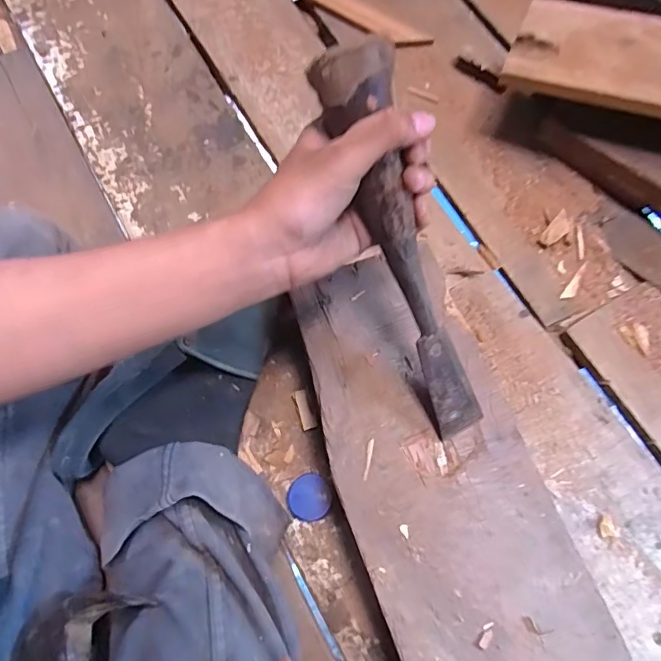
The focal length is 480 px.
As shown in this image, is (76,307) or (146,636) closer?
(76,307)

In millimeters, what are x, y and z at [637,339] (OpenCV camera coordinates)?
(305, 9, 479)

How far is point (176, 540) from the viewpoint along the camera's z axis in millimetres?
340

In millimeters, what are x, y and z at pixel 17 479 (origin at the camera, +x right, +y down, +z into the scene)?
(-227, 108, 349)

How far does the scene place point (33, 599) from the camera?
342 mm

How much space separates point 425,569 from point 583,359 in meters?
0.269

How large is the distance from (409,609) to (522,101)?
22.05 inches

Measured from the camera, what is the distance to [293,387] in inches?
17.96

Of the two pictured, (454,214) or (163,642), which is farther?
(454,214)

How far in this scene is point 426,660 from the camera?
1.036ft

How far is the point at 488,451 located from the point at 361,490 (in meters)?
0.098

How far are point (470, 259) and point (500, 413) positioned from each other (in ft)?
0.656

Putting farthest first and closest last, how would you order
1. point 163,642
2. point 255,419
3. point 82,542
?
point 255,419 > point 82,542 > point 163,642

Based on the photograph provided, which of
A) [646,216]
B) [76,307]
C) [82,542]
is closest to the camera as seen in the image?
[76,307]

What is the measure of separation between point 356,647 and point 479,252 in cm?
38.7

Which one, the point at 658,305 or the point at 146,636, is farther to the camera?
the point at 658,305

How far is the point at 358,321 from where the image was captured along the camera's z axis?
0.389 meters

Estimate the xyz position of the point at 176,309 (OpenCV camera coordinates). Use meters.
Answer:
(-0.086, -0.012, 0.268)

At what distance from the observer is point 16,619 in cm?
33.3

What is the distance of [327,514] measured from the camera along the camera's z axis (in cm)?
42.3

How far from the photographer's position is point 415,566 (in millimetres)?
336

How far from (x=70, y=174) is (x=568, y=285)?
0.562 m

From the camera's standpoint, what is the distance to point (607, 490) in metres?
0.432
